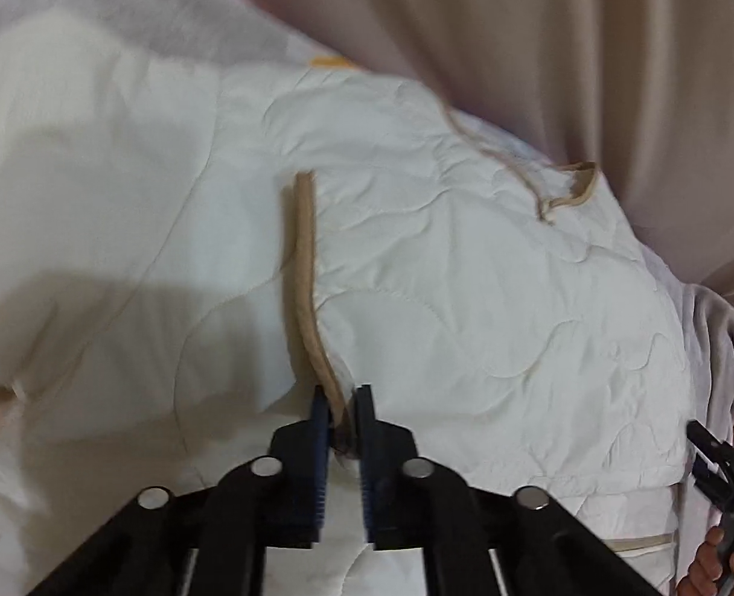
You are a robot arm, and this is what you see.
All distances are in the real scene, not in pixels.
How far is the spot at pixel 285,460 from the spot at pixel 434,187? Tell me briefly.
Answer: Roughly 5.9in in a straight line.
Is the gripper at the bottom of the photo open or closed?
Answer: The gripper is nearly closed, with its jaws on either side of the tan-edged fabric.
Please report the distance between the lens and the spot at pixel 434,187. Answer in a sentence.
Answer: The camera is 7.3in from the spot at pixel 434,187.
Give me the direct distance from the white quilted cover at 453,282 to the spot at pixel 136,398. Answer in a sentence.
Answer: The distance is about 5.6in.
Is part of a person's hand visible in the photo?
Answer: Yes, at the lower right.
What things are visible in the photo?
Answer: The photo shows white quilted fabric with tan trim, a beige-brown draped cloth, black gripper jaws, and a hand near another dark device at the right edge.
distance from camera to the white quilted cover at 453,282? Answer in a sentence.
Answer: It's 6.7in away.
